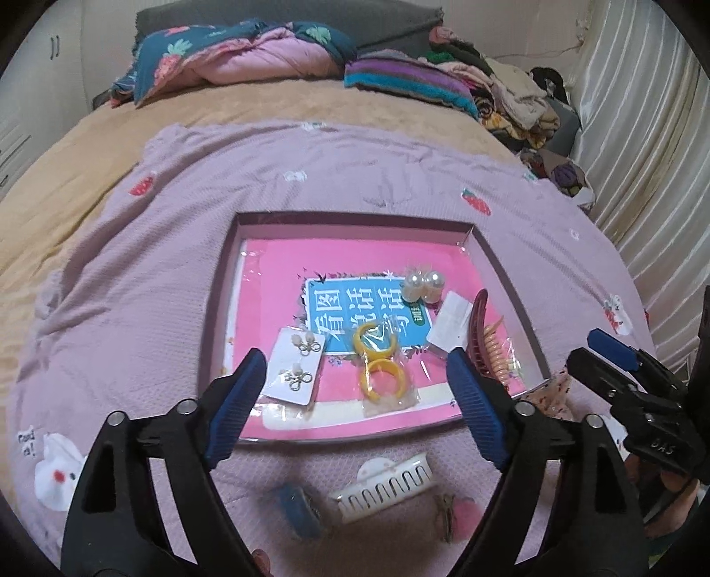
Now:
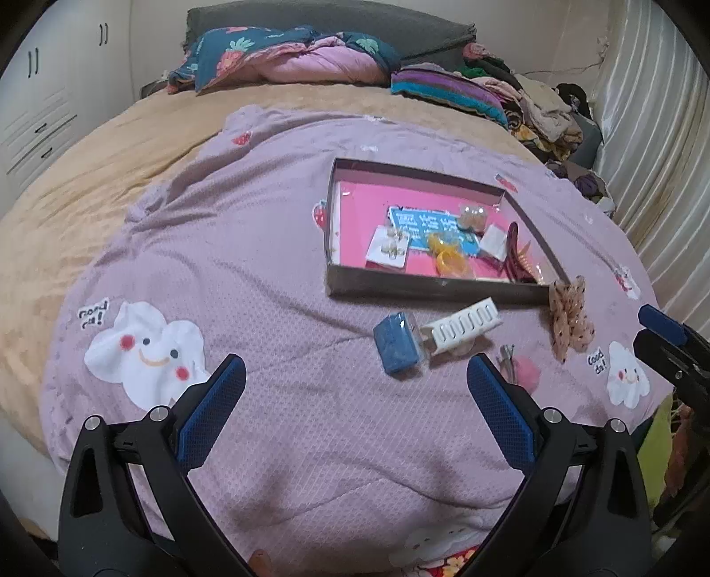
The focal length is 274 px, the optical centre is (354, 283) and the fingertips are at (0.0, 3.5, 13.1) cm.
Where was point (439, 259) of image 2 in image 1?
[366, 376]
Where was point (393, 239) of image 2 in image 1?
[300, 353]
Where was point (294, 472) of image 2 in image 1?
out of view
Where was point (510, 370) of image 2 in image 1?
[445, 525]
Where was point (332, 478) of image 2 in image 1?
out of view
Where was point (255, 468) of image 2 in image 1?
out of view
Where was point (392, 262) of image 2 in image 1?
[294, 395]
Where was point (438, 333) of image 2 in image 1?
[346, 506]
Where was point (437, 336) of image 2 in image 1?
[345, 509]
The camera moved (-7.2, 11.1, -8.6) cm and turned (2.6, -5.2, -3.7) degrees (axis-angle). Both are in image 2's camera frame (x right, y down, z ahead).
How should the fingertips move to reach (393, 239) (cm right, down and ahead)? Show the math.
Same point in image 1: (300, 353)
Lens distortion: small
Corrected for the turn = (300, 353) rotated by (-2.6, 5.2, 3.7) degrees = (320, 362)
Parallax in y = 362 - 239 = 123 px
Pixels from centre = 362 - 283 = 79 px
Depth = (focal length * move down - pixels from centre * move ahead) / parallax = (274 * 11.1 - 79 * (-8.6)) / 123 = (3041.4 - (-679.4)) / 123 = 3720.8 / 123 = 30.3 cm
Right of the camera = (x - centre x) * depth / focal length = (393 - 354) * 30.3 / 274 = 4.3 cm
Down from the camera = (y - centre y) * depth / focal length = (239 - 283) * 30.3 / 274 = -4.9 cm
Offset = (right, down, depth) - fingertips = (4.3, -4.9, 30.3) - (0.0, 3.5, 13.1) = (4.3, -8.4, 17.2) cm
If I closed now, would that point be between the fingertips? no
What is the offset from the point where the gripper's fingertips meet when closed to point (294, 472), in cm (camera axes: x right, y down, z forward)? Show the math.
Same point in image 1: out of view, so can't triangulate
Depth ~ 15.5 cm
Right of the camera ~ -4.2 cm
Down from the camera ~ 13.2 cm
Offset = (right, down, depth) - fingertips = (-4.2, 13.2, 15.5) - (0.0, 3.5, 13.1) = (-4.2, 9.7, 2.4) cm
If I closed now, would that point be between the fingertips? no
